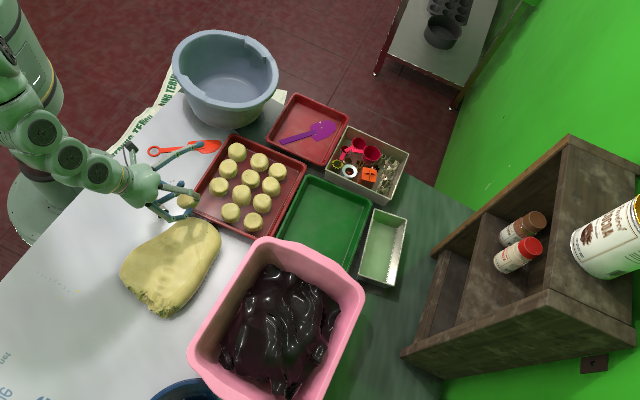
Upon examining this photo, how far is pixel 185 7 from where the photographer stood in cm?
249.4

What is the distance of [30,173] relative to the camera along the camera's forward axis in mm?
1325

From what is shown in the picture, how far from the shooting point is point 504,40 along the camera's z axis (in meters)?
2.175

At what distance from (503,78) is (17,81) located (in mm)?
1795

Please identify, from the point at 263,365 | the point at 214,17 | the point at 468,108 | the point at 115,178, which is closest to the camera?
the point at 115,178

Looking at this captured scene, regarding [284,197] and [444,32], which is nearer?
[284,197]

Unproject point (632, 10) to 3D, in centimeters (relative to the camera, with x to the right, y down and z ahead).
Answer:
(72.9, -44.2, 96.5)

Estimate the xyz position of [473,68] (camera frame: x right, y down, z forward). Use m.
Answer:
(0.890, -0.762, 2.400)

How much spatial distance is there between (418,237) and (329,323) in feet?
1.239

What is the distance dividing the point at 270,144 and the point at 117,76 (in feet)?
4.556

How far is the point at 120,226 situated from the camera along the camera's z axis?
1053 mm

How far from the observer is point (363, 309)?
41.98 inches

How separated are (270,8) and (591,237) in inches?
99.18

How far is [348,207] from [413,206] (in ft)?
0.664

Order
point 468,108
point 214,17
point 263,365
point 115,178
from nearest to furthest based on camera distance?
point 115,178
point 263,365
point 468,108
point 214,17

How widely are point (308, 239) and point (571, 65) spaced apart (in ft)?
2.904

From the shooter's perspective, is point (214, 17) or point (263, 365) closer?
point (263, 365)

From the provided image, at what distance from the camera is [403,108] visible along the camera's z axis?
2.431 metres

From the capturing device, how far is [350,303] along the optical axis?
992 millimetres

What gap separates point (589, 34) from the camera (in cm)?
114.2

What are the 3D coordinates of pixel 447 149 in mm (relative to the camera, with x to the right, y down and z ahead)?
(714, -283, 2319)

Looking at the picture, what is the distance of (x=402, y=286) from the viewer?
1114 millimetres

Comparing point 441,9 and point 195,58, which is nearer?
point 195,58
